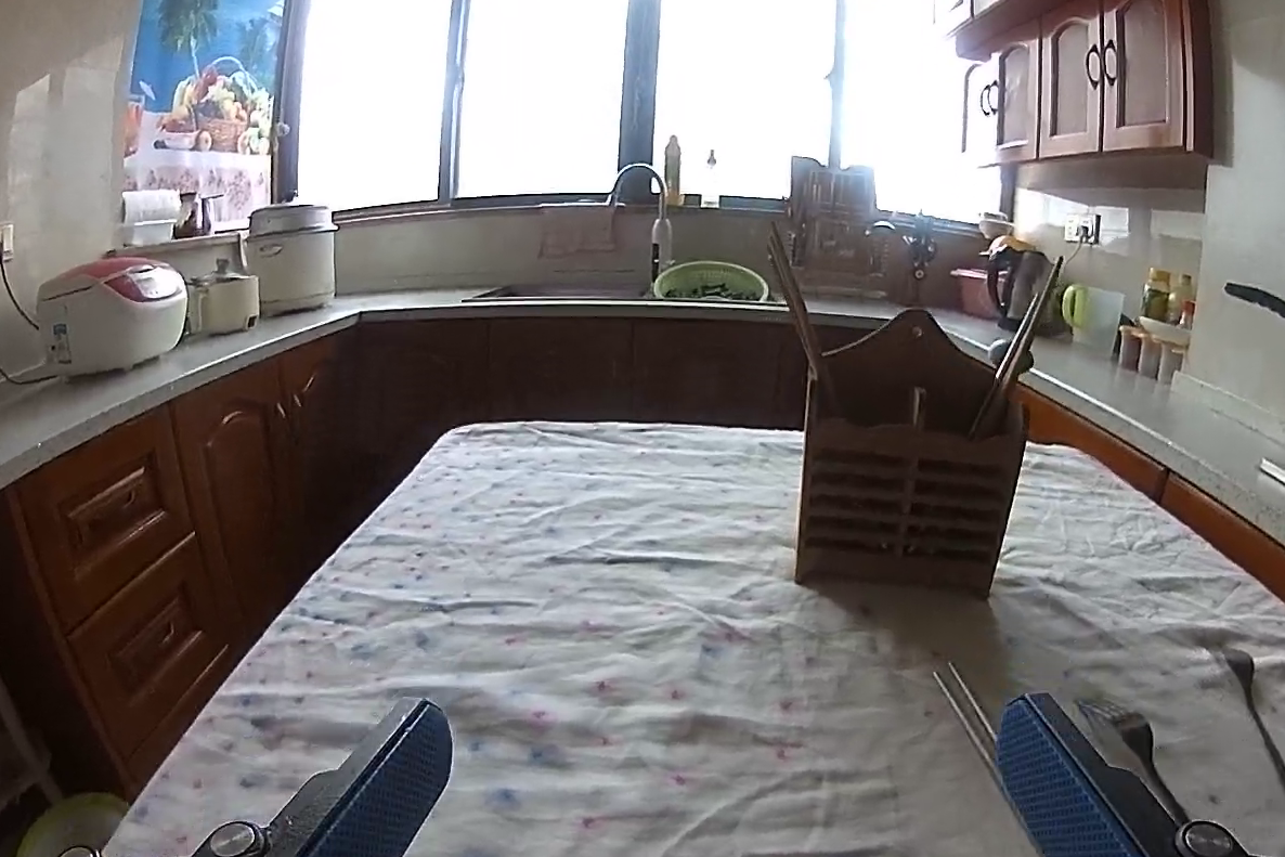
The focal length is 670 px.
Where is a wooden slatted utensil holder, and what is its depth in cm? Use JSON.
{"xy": [903, 497], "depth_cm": 42.4}
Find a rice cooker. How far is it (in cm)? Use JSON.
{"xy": [289, 248], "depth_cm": 139.1}
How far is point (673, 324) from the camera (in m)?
1.509
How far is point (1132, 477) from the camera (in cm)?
77.1
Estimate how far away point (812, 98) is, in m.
1.956
